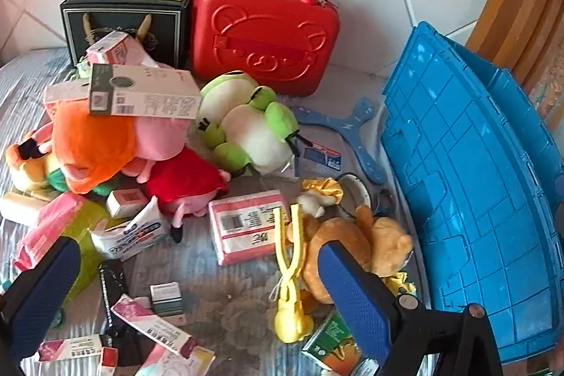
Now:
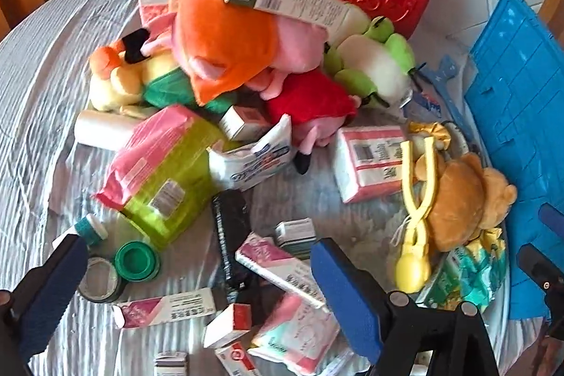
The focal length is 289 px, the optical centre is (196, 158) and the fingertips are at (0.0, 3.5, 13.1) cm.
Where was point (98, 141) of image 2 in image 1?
[18, 218]
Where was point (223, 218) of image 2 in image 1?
[106, 282]
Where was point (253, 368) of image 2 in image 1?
out of view
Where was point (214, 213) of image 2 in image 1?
[100, 277]
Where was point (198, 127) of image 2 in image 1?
[85, 209]
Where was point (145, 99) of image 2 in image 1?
[50, 184]
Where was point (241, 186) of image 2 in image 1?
[120, 256]
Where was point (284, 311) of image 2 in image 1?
[153, 355]
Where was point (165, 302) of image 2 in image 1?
[66, 343]
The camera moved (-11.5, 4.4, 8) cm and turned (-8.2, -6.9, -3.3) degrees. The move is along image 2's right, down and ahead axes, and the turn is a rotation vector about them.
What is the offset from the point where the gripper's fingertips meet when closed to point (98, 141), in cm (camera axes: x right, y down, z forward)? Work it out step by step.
Same point in image 1: (18, 218)
Lens distortion: too large to triangulate
Depth by eye ≈ 34.7 cm
Right of the camera ≈ -12.2 cm
Down from the camera ≈ -2.1 cm
From the fingertips = (right, down, depth) − fingertips = (-12.2, -2.1, 34.7) − (0.0, 3.5, 13.1) = (-12.2, -5.6, 21.6) cm
If I closed now, would that point be between the fingertips? no
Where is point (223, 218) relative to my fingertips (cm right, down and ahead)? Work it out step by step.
Same point in image 1: (106, 282)
Lens distortion: too large to triangulate
Depth by eye ≈ 30.3 cm
Right of the camera = (x − centre x) × depth / focal length = (223 − 196) × 30.3 / 289 = 2.8 cm
Down from the camera = (y − centre y) × depth / focal length = (218 − 158) × 30.3 / 289 = 6.3 cm
From the fingertips = (right, down, depth) − fingertips = (2.8, 6.3, 30.3) − (0.0, 3.5, 13.1) = (2.8, 2.8, 17.2) cm
If I closed now, would that point be between the fingertips? no
